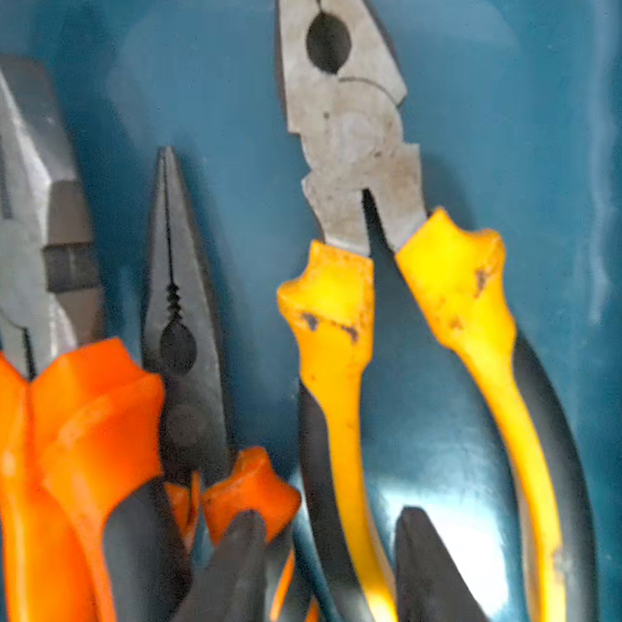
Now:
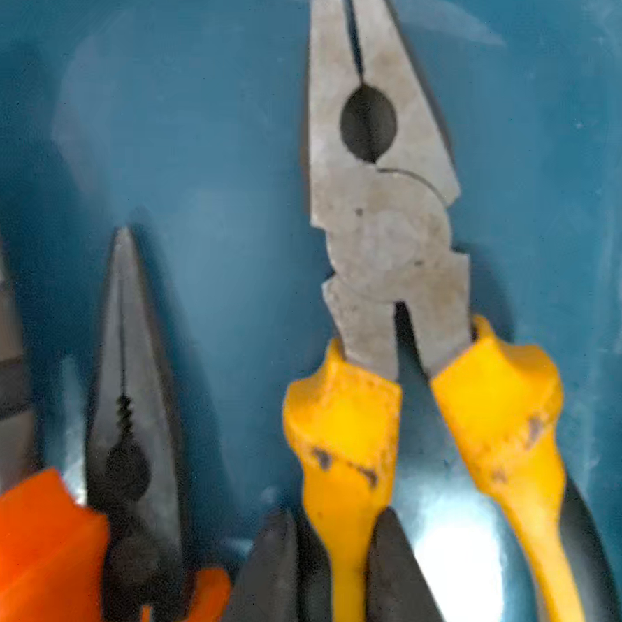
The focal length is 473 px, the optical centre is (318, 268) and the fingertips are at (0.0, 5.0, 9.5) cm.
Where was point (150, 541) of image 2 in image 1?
[197, 408]
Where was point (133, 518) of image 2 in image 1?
[183, 390]
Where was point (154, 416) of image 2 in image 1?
[197, 301]
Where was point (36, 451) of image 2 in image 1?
[103, 332]
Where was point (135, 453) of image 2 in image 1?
[182, 333]
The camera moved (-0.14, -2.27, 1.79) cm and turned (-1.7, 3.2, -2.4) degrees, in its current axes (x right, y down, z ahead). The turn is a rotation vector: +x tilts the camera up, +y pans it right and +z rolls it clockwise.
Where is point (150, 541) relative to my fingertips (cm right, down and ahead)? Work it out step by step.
Same point in image 1: (197, 408)
Lens distortion: small
Corrected for the turn = (197, 408) rotated by (1.7, -3.2, 2.4) degrees = (164, 389)
Disparity in y = 389 - 541 = -152 px
Pixels from centre = 389 - 268 = 121 px
Depth = (focal length × move down - pixels from centre × move ahead) / disparity = (473 × (-2.27) - 121 × 1.79) / (-152) = (-1073.71 - 216.59) / (-152) = -1290.3 / (-152) = 8.5 cm
Right of the camera ≈ -3.0 cm
Down from the camera ≈ 4.6 cm
From the fingertips = (right, down, depth) - fingertips = (-3.0, 4.6, 8.5) - (0.0, 5.0, 9.5) = (-3.0, -0.4, -1.0) cm
Between the fingers? maybe
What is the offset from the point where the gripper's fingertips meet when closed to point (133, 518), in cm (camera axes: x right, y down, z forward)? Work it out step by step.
Same point in image 1: (183, 390)
Lens distortion: small
Corrected for the turn = (183, 390) rotated by (1.7, -3.2, 2.4) degrees = (150, 371)
Disparity in y = 371 - 518 = -147 px
Pixels from centre = 371 - 268 = 103 px
Depth = (focal length × move down - pixels from centre × move ahead) / disparity = (473 × (-2.27) - 103 × 1.79) / (-147) = (-1073.71 - 184.37) / (-147) = -1258.08 / (-147) = 8.6 cm
Right of the camera ≈ -3.3 cm
Down from the camera ≈ 4.2 cm
From the fingertips = (right, down, depth) - fingertips = (-3.3, 4.2, 8.6) - (0.0, 5.0, 9.5) = (-3.3, -0.8, -0.9) cm
Between the fingers? maybe
